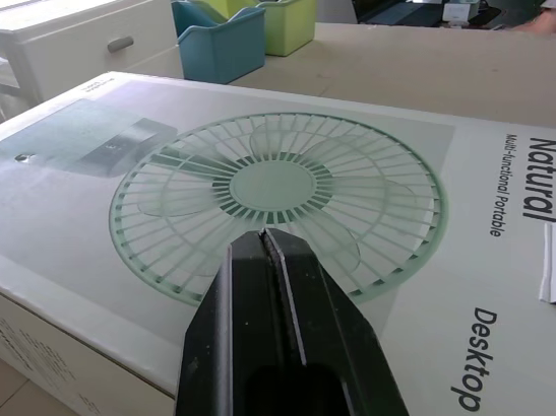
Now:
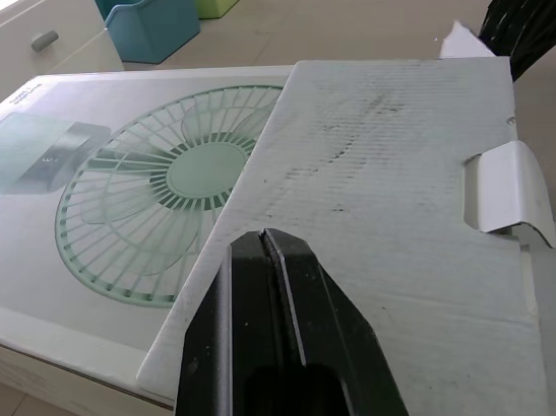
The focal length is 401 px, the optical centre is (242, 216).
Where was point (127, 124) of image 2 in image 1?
[195, 128]
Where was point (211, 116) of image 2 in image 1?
[282, 136]
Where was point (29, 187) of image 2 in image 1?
[89, 168]
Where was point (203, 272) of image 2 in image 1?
hidden
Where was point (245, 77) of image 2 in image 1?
[319, 107]
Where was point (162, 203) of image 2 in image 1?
[222, 208]
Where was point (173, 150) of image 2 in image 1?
[239, 161]
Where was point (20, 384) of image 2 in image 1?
[30, 365]
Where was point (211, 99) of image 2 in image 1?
[282, 121]
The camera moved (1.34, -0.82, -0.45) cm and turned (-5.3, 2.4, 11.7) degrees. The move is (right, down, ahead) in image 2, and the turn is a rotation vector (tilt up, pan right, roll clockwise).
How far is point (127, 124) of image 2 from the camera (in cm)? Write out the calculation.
Same point in image 1: (195, 128)
Lens distortion: small
Corrected for the turn = (195, 128) rotated by (5.3, -2.4, -11.7) degrees = (155, 101)
Disparity in x = 155 - 127 = 28 px
Pixels from centre = 155 - 242 = -87 px
Depth = (focal length * move right - pixels from centre * move ahead) / disparity = (401 * 1.34 - (-87) * (-0.45)) / 28 = (537.34 - 39.15) / 28 = 498.19 / 28 = 17.8 cm
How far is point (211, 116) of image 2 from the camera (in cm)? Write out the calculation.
Same point in image 1: (282, 136)
Lens distortion: small
Corrected for the turn = (282, 136) rotated by (5.3, -2.4, -11.7) degrees = (245, 92)
Disparity in x = 245 - 211 = 34 px
Pixels from centre = 245 - 242 = 3 px
Depth = (focal length * move right - pixels from centre * move ahead) / disparity = (401 * 1.34 - 3 * (-0.45)) / 34 = (537.34 - (-1.35)) / 34 = 538.69 / 34 = 15.8 cm
